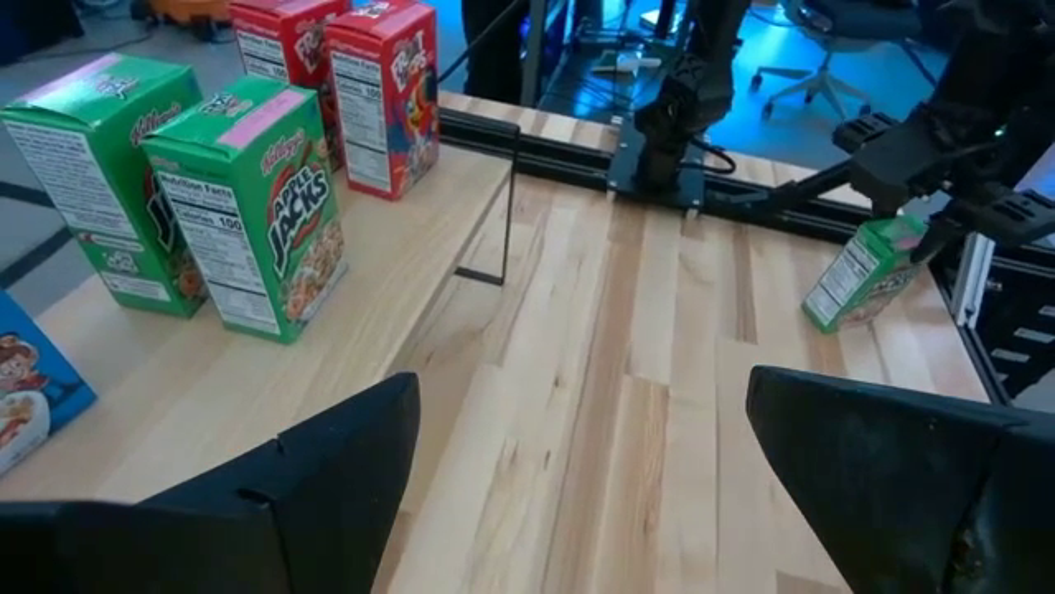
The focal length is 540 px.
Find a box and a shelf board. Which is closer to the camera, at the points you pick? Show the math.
Box: at (866, 271), depth: about 52.2 cm
Shelf board: at (330, 380), depth: about 29.0 cm
Depths: 29.0 < 52.2
Closer: shelf board
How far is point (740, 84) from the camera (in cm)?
329.2
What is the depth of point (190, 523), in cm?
4.7
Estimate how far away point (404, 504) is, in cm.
39.6
